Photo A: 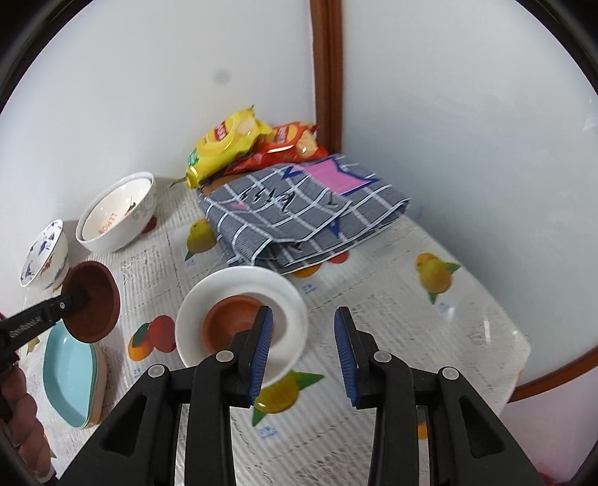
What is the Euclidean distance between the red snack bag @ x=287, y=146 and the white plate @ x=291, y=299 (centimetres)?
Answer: It's about 30.2 cm.
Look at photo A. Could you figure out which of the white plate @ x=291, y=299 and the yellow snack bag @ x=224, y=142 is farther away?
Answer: The yellow snack bag is more distant.
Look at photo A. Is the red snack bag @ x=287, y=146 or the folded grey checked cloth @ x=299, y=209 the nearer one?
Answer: It looks like the folded grey checked cloth is nearer.
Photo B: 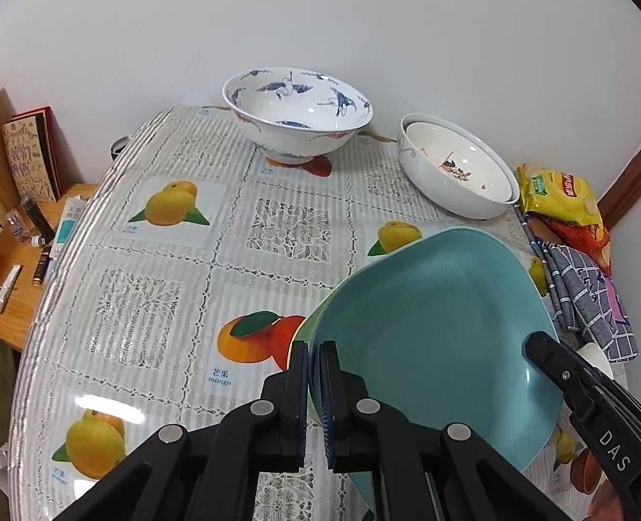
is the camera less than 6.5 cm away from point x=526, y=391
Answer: No
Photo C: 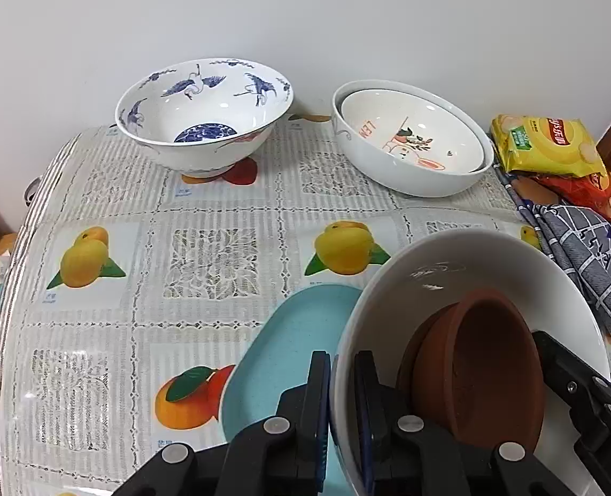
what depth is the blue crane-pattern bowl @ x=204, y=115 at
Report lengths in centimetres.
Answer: About 36.4 cm.
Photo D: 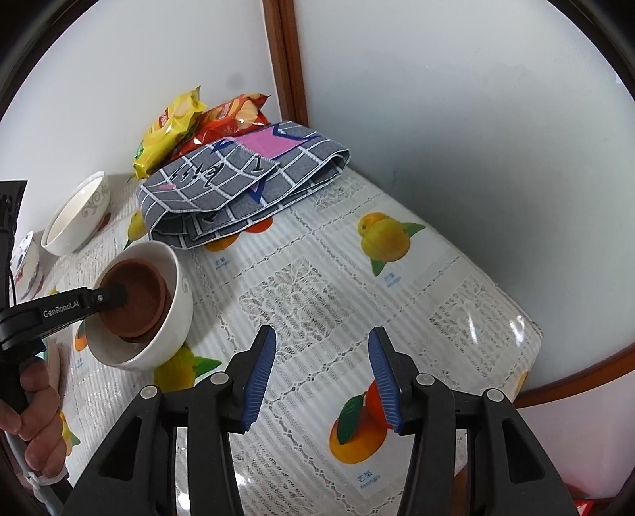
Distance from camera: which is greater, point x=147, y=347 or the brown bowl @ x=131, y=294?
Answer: the brown bowl @ x=131, y=294
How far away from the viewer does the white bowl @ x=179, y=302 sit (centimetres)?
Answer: I'd estimate 15.9 cm.
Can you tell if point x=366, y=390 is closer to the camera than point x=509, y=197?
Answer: Yes
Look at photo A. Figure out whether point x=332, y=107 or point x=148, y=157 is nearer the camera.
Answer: Point x=148, y=157, I think.
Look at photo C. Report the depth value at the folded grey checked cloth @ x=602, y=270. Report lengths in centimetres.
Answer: 26.2 cm or so.
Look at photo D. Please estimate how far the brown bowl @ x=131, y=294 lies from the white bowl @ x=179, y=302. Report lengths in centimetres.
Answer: They're about 7.4 cm apart.
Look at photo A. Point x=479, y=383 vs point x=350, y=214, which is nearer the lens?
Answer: Point x=479, y=383 is the nearer one.
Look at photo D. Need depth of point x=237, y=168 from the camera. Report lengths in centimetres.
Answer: Roughly 29.3 cm.
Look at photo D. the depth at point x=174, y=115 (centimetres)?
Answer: The depth is 29.8 cm.
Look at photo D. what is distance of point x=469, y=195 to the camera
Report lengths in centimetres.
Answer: That's 30.4 cm.
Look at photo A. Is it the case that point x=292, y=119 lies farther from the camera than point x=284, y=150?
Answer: Yes
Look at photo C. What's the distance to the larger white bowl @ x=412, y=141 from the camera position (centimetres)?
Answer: Roughly 40.5 cm from the viewpoint.
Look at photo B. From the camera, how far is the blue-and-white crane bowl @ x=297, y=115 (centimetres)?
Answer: 38.3 cm.
